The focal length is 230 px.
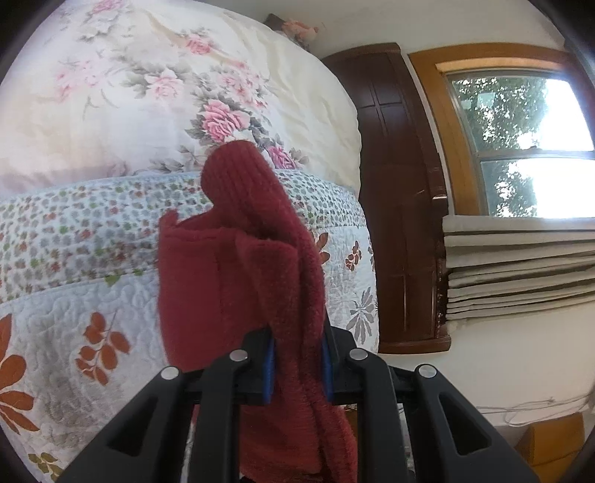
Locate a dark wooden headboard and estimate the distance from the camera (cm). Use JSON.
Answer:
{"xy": [397, 208], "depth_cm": 100.5}

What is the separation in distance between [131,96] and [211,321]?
21.65 inches

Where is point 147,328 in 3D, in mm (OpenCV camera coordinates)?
(-182, 90, 221)

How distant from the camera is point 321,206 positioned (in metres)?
0.489

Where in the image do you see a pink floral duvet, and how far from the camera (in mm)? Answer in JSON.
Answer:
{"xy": [179, 85], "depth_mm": 399}

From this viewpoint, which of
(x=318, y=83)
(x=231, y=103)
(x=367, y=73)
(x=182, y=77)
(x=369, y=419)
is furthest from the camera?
(x=367, y=73)

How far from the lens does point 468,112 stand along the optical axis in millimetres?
803

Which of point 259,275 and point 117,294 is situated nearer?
point 259,275

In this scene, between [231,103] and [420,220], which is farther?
[420,220]

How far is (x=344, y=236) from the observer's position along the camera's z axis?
54.6 cm

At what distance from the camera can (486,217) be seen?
2.436ft

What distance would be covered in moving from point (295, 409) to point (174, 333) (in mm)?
84

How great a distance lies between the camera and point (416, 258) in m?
1.006

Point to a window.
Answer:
(520, 149)

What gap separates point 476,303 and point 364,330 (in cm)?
68.2

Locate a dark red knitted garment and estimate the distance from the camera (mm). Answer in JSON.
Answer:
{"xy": [238, 281], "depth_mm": 103}

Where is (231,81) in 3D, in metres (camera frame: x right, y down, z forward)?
(-0.189, -0.494, 0.500)

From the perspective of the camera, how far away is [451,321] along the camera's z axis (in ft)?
3.070

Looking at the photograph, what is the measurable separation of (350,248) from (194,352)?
499 millimetres

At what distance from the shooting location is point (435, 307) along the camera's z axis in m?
0.985

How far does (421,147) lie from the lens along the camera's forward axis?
2.979 ft
